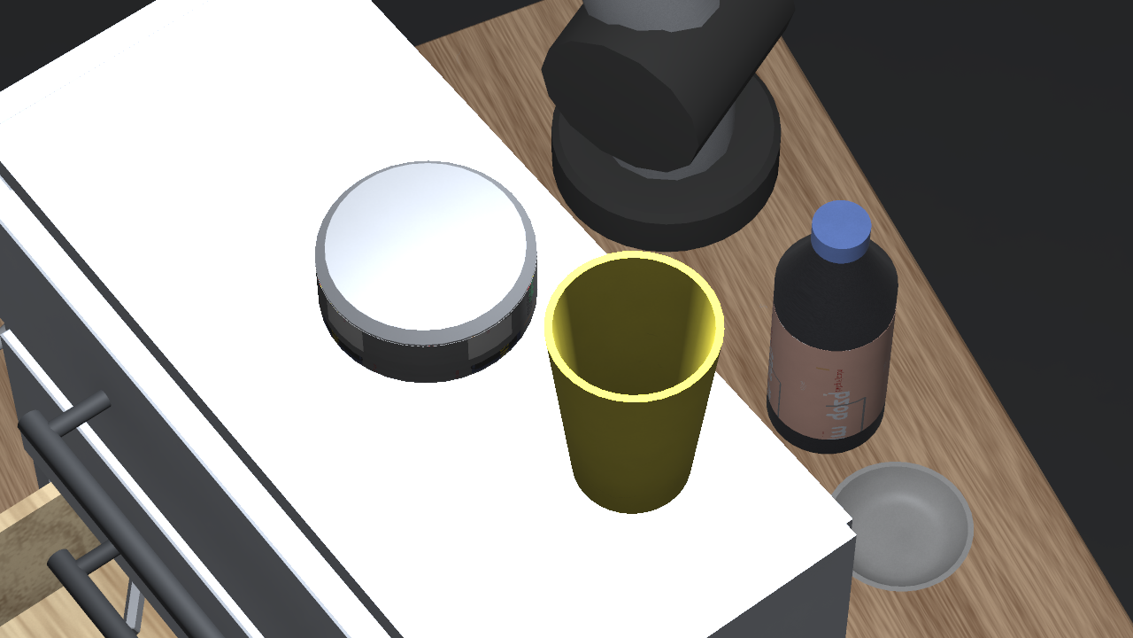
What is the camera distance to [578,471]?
157.9 centimetres

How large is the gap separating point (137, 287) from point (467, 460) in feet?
0.50

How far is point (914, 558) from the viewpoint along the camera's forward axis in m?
2.22

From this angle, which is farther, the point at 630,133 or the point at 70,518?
the point at 630,133

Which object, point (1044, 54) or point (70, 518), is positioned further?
point (1044, 54)

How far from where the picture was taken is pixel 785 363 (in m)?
2.21

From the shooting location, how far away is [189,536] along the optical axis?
169.5 centimetres

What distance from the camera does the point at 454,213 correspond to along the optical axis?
1.62m

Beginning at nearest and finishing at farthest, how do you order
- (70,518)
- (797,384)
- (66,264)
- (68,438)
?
(66,264), (68,438), (70,518), (797,384)

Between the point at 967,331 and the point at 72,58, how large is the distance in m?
1.79

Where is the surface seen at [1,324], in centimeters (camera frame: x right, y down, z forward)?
(-30.8, 0.3, 230.7)

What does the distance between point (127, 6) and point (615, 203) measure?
136.3 centimetres

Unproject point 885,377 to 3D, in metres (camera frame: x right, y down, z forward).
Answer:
(0.168, 0.031, 2.231)

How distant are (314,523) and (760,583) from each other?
16.9 centimetres

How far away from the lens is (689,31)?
87.39 inches

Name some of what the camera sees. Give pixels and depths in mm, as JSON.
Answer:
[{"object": "bowl", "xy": [905, 525], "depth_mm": 2231}, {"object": "can", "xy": [427, 271], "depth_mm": 1605}]

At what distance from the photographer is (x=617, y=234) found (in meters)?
2.32

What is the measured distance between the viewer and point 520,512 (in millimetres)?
1588
